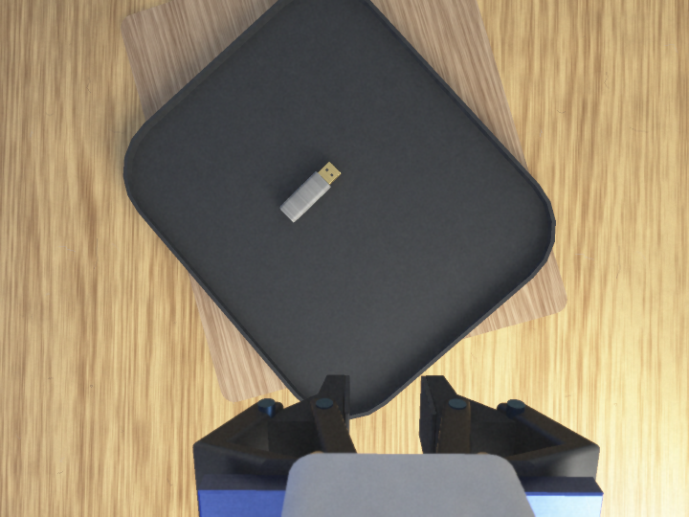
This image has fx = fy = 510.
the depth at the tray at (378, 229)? 0.374 m.
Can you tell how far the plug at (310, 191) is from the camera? 0.369 m.
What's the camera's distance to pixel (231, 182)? 0.382 m.
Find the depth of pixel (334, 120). 0.377 m.
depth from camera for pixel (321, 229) 0.377 m.
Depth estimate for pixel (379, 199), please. 0.374 m.
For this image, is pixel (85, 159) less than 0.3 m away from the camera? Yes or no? No.
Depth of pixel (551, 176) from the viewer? 0.369 m.
